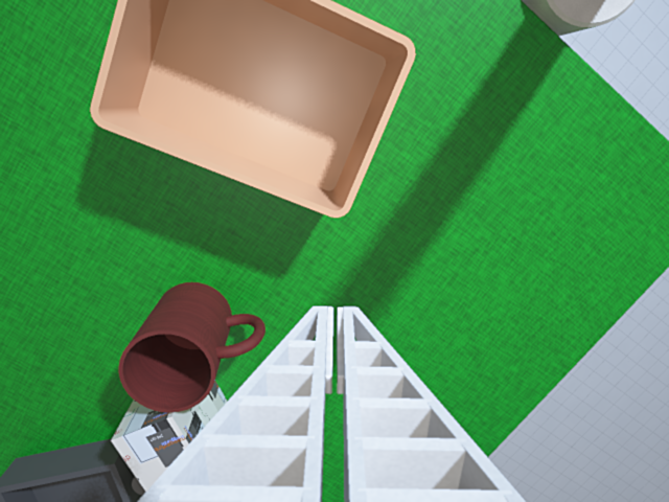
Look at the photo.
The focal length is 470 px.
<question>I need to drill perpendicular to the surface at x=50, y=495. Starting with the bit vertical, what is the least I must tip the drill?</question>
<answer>0 deg.</answer>
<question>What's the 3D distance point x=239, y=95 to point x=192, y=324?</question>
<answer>0.19 m.</answer>
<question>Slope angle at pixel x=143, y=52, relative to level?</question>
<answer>90 deg.</answer>
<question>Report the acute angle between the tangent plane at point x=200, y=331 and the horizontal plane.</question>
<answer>90 deg.</answer>
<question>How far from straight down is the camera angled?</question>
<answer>18 deg.</answer>
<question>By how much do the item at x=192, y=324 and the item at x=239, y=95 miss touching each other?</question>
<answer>0.12 m.</answer>
